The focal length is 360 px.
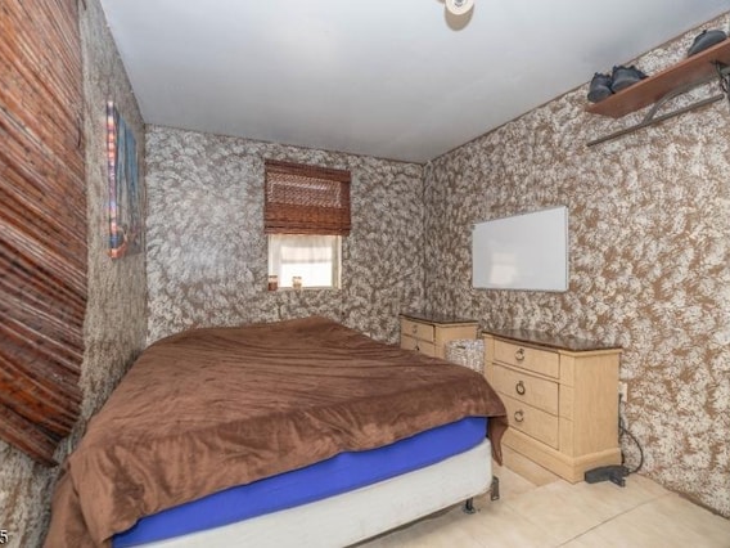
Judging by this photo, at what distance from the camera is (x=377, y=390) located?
5.37 feet

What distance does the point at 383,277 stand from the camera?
4.13 metres

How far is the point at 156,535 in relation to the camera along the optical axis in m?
1.13

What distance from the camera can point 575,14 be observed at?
1873 mm

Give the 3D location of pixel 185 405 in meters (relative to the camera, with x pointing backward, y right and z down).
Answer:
(-1.40, -0.72, 0.53)

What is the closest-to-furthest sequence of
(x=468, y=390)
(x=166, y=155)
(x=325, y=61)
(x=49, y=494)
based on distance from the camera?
(x=49, y=494) < (x=468, y=390) < (x=325, y=61) < (x=166, y=155)

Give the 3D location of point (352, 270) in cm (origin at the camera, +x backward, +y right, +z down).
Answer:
(-393, -14, -4)

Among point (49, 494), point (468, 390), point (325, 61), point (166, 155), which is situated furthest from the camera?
point (166, 155)

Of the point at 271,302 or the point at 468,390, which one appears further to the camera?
the point at 271,302

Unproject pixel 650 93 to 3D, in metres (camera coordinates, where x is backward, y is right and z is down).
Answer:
(-2.09, 1.61, -1.02)

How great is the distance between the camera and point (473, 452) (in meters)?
1.75

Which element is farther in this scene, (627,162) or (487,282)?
(487,282)

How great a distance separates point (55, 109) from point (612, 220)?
291 centimetres

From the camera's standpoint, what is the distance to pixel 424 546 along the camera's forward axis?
157 cm

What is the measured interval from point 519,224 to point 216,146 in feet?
9.30

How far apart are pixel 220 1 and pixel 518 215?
8.45 feet

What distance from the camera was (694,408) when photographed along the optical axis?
6.47 ft

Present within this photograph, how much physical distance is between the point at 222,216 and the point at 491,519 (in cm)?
306

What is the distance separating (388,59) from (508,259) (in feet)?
6.23

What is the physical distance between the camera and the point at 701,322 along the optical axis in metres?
1.96

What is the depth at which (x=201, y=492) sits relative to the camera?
1.15 meters

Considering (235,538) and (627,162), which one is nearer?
(235,538)

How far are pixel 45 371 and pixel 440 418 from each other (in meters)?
1.48
